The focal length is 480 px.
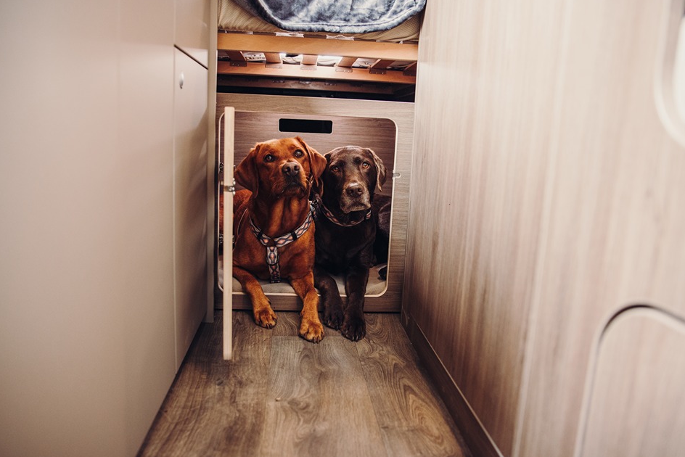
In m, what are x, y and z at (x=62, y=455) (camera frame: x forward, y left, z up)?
(0.88, 0.51, -0.42)

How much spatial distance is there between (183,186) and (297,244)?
702 millimetres

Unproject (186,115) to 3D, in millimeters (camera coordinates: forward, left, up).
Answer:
(1406, 461, 333)

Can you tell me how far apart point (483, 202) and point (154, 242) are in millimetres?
797

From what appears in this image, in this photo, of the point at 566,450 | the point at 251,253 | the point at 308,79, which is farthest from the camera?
the point at 308,79

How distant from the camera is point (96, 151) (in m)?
0.82

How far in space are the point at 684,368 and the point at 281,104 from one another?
64.1 inches

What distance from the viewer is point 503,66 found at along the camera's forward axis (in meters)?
1.09

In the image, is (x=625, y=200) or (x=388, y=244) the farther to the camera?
(x=388, y=244)

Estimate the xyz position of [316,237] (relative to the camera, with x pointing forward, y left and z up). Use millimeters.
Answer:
(2185, 118, -41)

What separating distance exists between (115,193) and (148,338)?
40 centimetres

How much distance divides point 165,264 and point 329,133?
1061 millimetres

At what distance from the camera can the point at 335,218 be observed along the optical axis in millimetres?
2130

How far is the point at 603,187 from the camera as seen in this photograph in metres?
0.75

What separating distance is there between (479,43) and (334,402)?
1.06 metres

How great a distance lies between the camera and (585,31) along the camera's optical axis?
2.59 feet

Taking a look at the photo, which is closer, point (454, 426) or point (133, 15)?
point (133, 15)

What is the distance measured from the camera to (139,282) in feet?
3.37

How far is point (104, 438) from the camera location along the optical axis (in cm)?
91

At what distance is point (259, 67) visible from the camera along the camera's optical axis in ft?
7.09

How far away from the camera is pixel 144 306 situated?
1066mm

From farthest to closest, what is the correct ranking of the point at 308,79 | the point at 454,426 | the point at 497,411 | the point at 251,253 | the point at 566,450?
the point at 308,79 → the point at 251,253 → the point at 454,426 → the point at 497,411 → the point at 566,450

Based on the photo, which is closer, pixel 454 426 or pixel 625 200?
pixel 625 200
